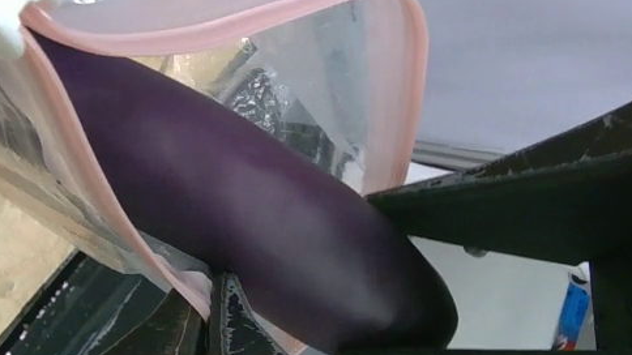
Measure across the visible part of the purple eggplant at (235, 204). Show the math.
Real size: about 3.7 cm
Edges: (198, 257), (279, 142)
Size in the image = sqrt((279 - 198)^2 + (257 - 142)^2) = 141 px
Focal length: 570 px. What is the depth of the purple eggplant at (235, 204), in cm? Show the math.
Depth = focal length * real size / size in the image = 570 * 3.7 / 141 = 15.0 cm
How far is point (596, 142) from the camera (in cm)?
14.4
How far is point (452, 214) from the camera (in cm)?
16.7
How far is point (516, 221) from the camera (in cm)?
16.5
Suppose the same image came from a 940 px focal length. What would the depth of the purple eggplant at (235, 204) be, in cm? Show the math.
Depth = focal length * real size / size in the image = 940 * 3.7 / 141 = 24.7 cm
